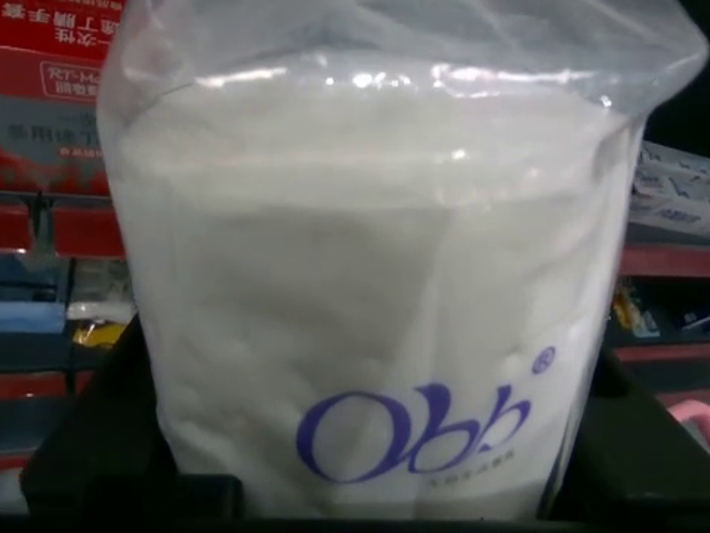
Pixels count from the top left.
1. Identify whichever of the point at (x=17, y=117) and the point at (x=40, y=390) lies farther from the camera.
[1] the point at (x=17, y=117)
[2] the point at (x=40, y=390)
[2] the point at (x=40, y=390)
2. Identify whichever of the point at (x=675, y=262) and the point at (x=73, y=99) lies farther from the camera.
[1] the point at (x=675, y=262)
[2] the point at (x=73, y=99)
[1] the point at (x=675, y=262)
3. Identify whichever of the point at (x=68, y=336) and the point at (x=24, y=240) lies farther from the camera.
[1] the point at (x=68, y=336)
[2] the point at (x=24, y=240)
[1] the point at (x=68, y=336)
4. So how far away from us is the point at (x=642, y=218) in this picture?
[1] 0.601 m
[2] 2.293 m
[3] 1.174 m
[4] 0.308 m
[1] 0.601 m
